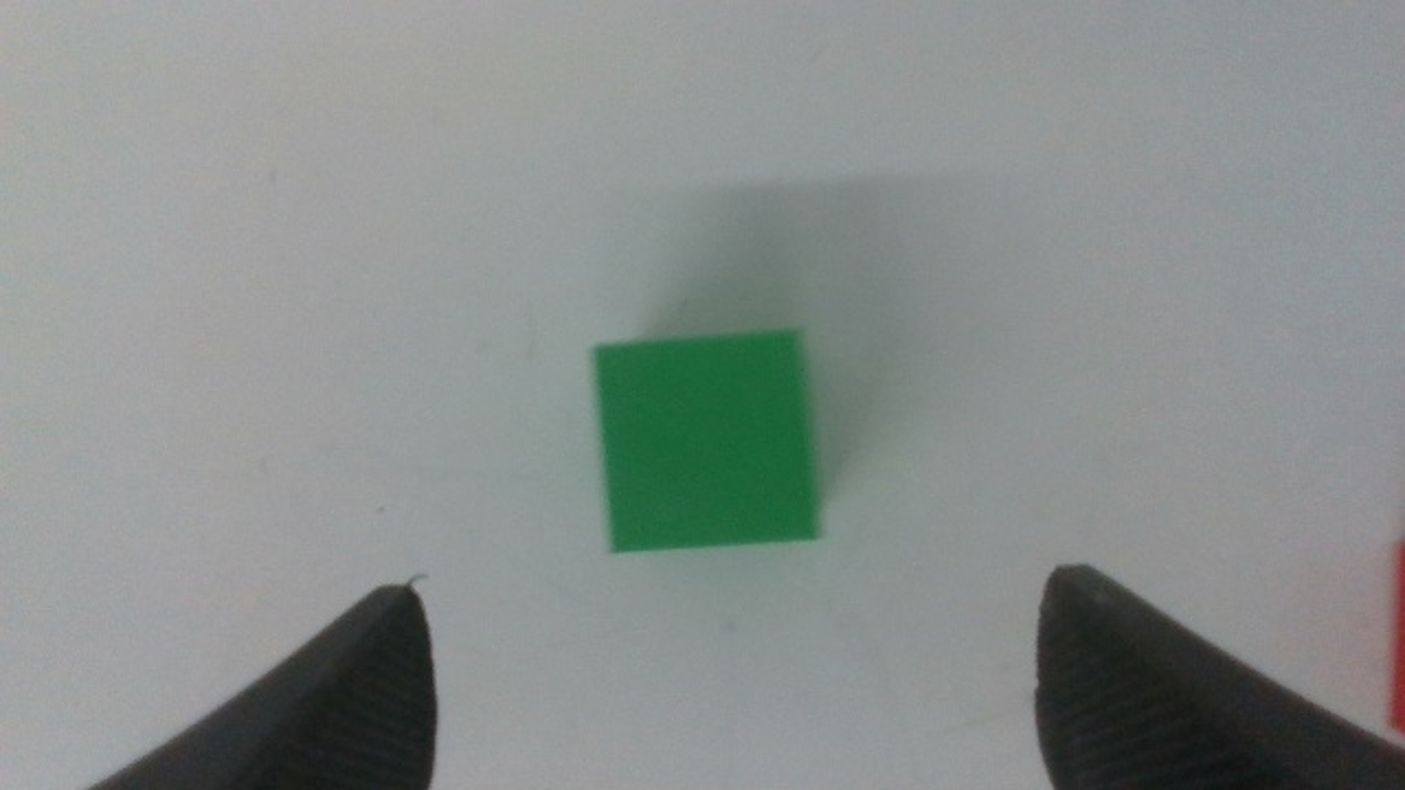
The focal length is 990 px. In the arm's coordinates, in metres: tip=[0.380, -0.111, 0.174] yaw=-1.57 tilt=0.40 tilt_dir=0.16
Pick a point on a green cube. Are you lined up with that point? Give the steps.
Green cube: at (707, 435)
Where the gripper would land: (760, 529)
Offset right in the picture ≈ -0.011 m
Offset up in the picture ≈ 0.022 m
Picture right, in the arm's axes = (cos(yaw), sin(yaw)) = (cos(-1.57), sin(-1.57)) = (0.001, -1.000)
Picture up, in the arm's axes = (-sin(yaw), cos(yaw)) = (1.000, 0.001)
Move = offset right · picture right + offset up · picture up = -0.011 · (0.001, -1.000) + 0.022 · (1.000, 0.001) = (0.022, 0.011) m
Target = tip + move = (0.380, -0.111) + (0.022, 0.011) = (0.402, -0.100) m
Distance to move = √(0.022² + 0.011²) = 0.025 m
Lined up (within 0.02 m)? 0.025 ≥ 0.02, so no
